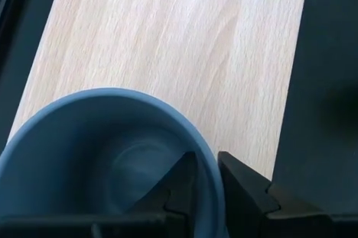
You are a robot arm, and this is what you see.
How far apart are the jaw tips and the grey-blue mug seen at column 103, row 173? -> 70 millimeters
